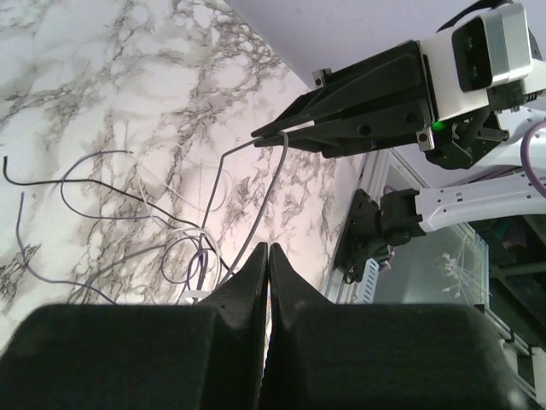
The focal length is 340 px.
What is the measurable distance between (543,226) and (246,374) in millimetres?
2997

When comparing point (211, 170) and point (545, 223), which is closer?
point (211, 170)

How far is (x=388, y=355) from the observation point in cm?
3.1

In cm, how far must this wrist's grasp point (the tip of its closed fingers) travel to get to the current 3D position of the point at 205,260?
33.9

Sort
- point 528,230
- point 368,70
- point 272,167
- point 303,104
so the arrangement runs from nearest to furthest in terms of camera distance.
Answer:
point 368,70 < point 303,104 < point 272,167 < point 528,230

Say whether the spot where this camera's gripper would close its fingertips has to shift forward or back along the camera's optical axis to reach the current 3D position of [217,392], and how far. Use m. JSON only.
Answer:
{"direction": "back", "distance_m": 0.109}

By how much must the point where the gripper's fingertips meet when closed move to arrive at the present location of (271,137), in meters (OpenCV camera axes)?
(0.005, -0.069, 0.099)

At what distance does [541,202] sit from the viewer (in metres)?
0.452

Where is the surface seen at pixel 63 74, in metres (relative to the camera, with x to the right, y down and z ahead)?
(-0.273, -0.171, 0.432)

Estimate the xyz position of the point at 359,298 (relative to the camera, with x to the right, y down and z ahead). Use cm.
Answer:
(16.6, 17.6, 63.6)

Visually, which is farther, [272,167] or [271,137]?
[272,167]

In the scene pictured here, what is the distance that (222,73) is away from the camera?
598 millimetres

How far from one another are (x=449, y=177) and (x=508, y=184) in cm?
42.0

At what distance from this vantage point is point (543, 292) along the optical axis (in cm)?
272.7

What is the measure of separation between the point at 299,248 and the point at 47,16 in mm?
496

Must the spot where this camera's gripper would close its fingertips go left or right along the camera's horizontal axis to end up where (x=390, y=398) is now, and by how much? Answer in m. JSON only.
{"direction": "right", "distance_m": 0.016}

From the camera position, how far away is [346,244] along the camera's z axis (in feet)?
2.138

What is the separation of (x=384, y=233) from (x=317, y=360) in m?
0.600

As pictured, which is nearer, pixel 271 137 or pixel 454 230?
pixel 271 137

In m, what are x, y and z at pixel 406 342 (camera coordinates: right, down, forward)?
(0.013, 0.013, 0.031)

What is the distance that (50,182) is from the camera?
387mm

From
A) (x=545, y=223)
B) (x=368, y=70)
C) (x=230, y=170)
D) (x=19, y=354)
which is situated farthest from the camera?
(x=545, y=223)

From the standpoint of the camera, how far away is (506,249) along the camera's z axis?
252.6cm

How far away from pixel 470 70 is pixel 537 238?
9.639 feet

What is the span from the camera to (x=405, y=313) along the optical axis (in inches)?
1.31

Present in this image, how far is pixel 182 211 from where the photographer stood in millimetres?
474

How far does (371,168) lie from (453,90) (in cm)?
57.0
